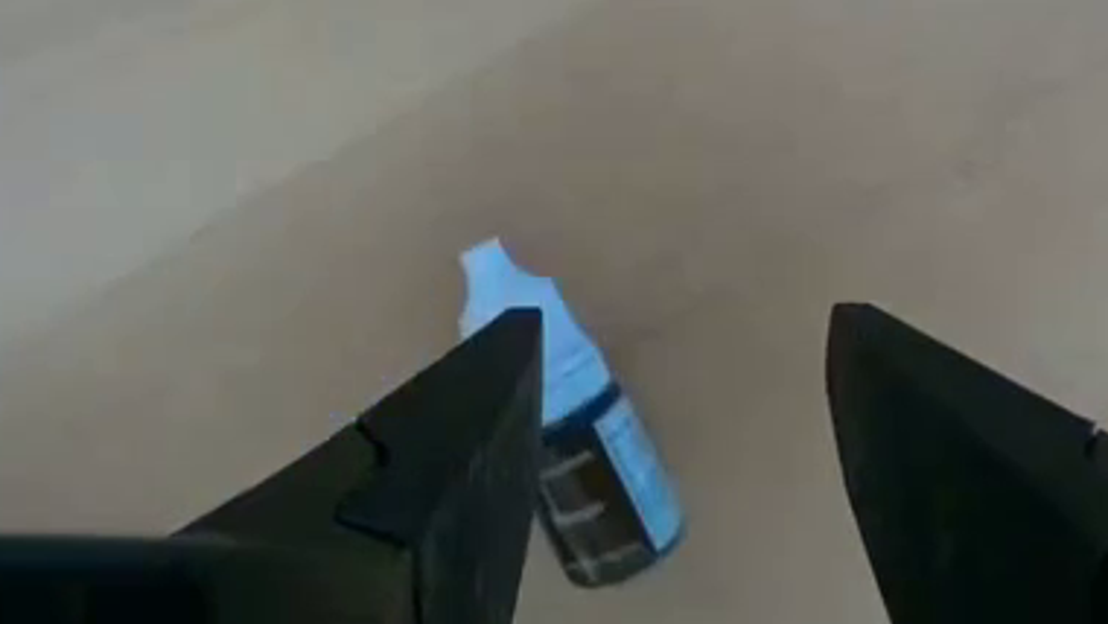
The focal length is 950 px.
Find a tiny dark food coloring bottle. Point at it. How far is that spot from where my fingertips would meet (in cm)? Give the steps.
Where the fingertips would meet: pixel (660, 347), depth ≈ 11.0 cm
Tiny dark food coloring bottle: pixel (605, 488), depth ≈ 12.8 cm
Ahead = object depth - fingertip depth = 12.8 - 11.0 = 1.8 cm
Right of the fingertips ≈ -0.6 cm
Down from the fingertips ≈ 2.2 cm
Straight-line distance = √(ahead² + right² + down²) = √(1.8² + (-0.6)² + 2.2²) = 2.9 cm
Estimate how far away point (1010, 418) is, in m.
0.074
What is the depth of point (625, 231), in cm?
14.2
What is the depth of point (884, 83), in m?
0.144
